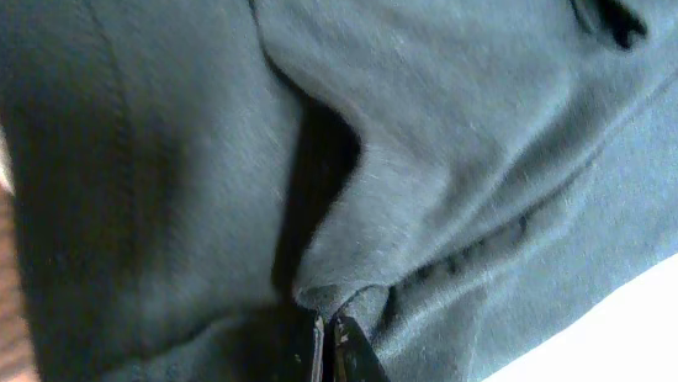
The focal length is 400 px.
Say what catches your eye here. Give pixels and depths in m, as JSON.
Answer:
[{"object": "black fabric", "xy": [453, 154], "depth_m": 0.116}]

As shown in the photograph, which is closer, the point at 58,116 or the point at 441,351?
the point at 58,116

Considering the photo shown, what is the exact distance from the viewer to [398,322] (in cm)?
11.8

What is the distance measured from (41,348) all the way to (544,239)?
0.472ft

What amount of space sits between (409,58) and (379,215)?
0.043 meters

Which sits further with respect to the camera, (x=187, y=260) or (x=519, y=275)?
(x=519, y=275)

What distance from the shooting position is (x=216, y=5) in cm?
8.5

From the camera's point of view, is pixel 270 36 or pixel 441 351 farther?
pixel 441 351

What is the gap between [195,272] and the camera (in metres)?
0.093

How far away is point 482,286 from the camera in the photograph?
0.130 m

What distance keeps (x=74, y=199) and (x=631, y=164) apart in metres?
0.179

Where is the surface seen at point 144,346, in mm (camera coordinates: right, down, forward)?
(-45, 36, 91)

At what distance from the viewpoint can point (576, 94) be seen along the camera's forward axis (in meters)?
0.133

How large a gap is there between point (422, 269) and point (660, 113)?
4.43 inches

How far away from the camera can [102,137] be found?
0.266 feet

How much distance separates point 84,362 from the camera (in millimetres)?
87

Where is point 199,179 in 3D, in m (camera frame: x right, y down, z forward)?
(-0.031, -0.003, 0.089)

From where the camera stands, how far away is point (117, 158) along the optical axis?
0.272 ft
